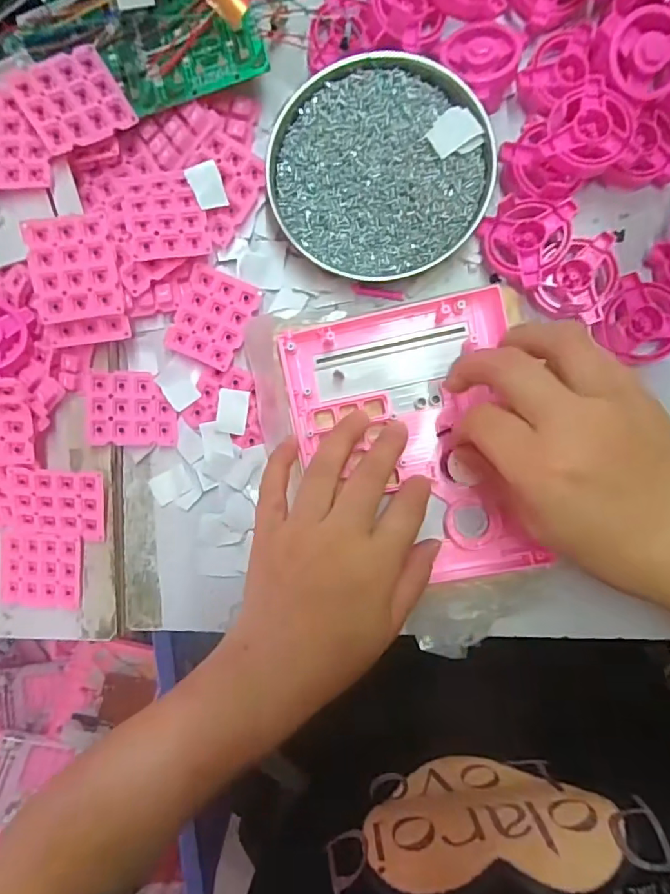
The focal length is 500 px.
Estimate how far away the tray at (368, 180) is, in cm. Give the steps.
Opposite edges: (265, 165), (497, 165)
True size ≈ 14.6 cm
Size in pixels = 497 - 265 = 232 px
Distance from the camera = focal length * true size / size in pixels = 500 * 14.6 / 232 = 31.5 cm
